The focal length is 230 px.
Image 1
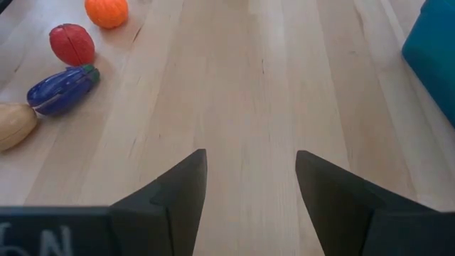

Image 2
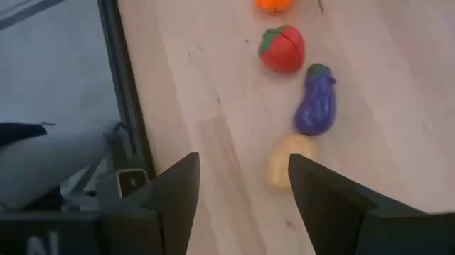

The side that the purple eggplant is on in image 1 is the left.
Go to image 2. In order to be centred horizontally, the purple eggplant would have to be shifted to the left.
